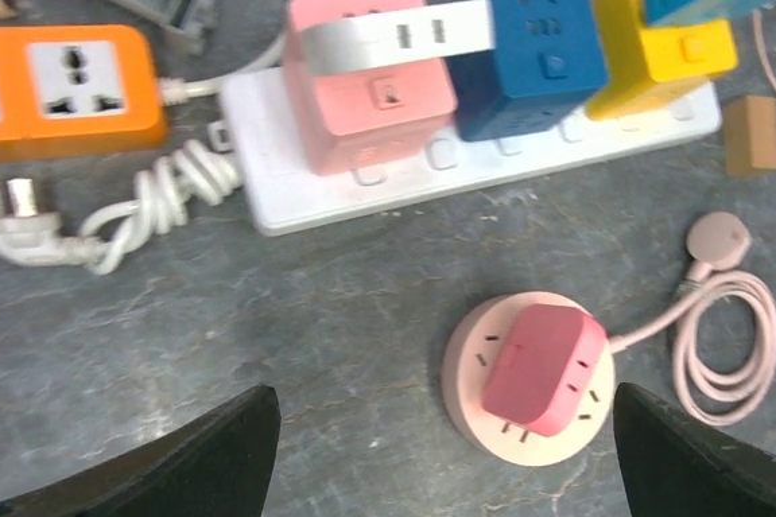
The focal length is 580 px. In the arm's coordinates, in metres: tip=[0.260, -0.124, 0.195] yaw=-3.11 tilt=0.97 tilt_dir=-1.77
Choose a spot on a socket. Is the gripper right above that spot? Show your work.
Socket: pixel (477, 408)
Where the gripper would land: (340, 376)
Offset right in the picture ≈ 0.070 m
Offset up in the picture ≈ -0.018 m
Picture right, in the arm's axes = (cos(yaw), sin(yaw)) = (cos(-3.11), sin(-3.11)) = (-1.000, -0.032)
Picture up, in the arm's axes = (-sin(yaw), cos(yaw)) = (0.032, -1.000)
Move = offset right × picture right + offset up × picture up = 0.070 × (-1.000, -0.032) + (-0.018) × (0.032, -1.000) = (-0.071, 0.016) m
Goal = tip + move = (0.260, -0.124) + (-0.071, 0.016) = (0.189, -0.108) m
Length of the move = √((-0.071)² + 0.016²) = 0.073 m
Lined up (within 0.02 m)? 0.073 ≥ 0.02, so no
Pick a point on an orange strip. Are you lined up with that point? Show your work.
Orange strip: pixel (12, 84)
Where the gripper would land: (340, 376)
Offset right in the picture ≈ -0.147 m
Offset up in the picture ≈ 0.131 m
Picture right, in the arm's axes = (cos(yaw), sin(yaw)) = (cos(-3.11), sin(-3.11)) = (-1.000, -0.032)
Picture up, in the arm's axes = (-sin(yaw), cos(yaw)) = (0.032, -1.000)
Move = offset right × picture right + offset up × picture up = -0.147 × (-1.000, -0.032) + 0.131 × (0.032, -1.000) = (0.151, -0.126) m
Goal = tip + move = (0.260, -0.124) + (0.151, -0.126) = (0.411, -0.250) m
Length of the move = √(0.151² + (-0.126)²) = 0.197 m
Lined up (within 0.02 m)? 0.197 ≥ 0.02, so no
